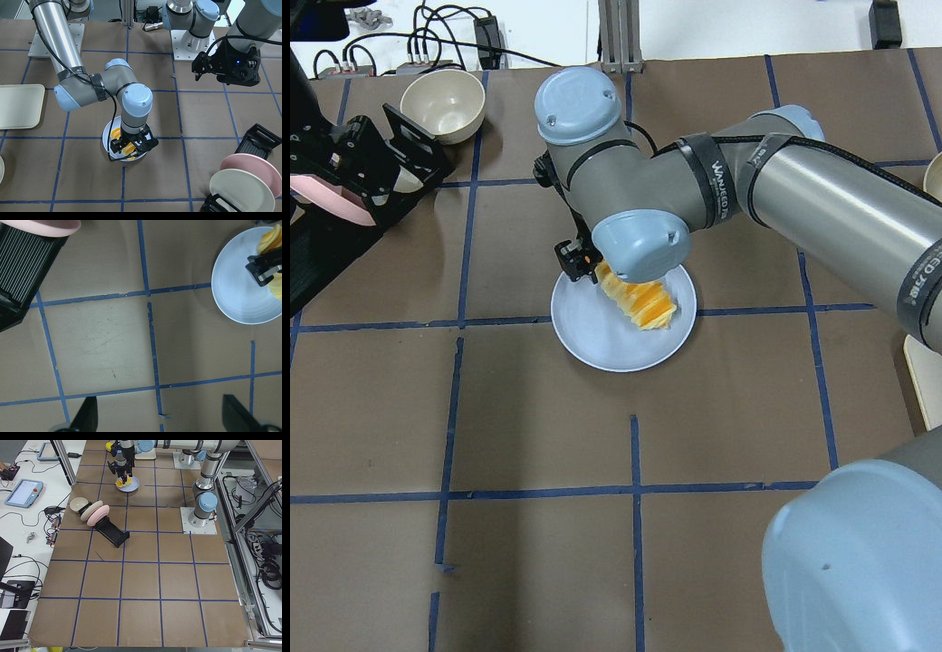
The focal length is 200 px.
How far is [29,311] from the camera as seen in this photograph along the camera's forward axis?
454mm

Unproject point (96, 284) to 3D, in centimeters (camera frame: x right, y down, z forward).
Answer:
(-9.8, -9.3, 44.3)

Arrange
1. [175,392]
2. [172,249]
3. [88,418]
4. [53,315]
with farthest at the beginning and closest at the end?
[175,392] > [53,315] > [172,249] > [88,418]

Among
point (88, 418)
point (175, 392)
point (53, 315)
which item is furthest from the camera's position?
point (175, 392)

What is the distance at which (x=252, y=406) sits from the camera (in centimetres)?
53.5

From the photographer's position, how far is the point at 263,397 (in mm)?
530

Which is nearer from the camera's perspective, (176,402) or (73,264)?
(73,264)

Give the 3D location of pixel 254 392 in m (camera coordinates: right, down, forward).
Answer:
(0.289, 0.170, 0.525)

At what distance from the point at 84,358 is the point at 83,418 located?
38.6cm

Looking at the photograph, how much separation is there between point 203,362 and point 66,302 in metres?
0.349

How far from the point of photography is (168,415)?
0.535 meters

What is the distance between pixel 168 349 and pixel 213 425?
0.834 ft

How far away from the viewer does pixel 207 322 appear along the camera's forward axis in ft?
1.552

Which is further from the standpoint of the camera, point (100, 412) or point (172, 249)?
point (100, 412)

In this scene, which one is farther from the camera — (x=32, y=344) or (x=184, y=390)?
(x=184, y=390)

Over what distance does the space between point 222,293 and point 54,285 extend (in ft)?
1.203

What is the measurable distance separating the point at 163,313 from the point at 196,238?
17.1cm

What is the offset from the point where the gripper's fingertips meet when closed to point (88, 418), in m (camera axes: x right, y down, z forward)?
(-0.045, -0.002, -0.035)

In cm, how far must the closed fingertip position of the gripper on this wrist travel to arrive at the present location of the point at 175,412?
41.5

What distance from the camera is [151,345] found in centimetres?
48.4

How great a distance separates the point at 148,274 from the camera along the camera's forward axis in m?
0.441

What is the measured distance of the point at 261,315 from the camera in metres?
0.459

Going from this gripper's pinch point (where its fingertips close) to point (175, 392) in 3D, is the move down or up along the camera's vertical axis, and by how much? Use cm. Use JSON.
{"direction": "down", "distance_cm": 10.9}

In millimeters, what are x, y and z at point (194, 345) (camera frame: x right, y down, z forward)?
(125, 44, 487)

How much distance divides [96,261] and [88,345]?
0.193 metres

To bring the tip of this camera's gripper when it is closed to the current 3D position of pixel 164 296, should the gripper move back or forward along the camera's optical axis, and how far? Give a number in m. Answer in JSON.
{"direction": "forward", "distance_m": 0.295}

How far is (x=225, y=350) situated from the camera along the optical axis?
0.492 m
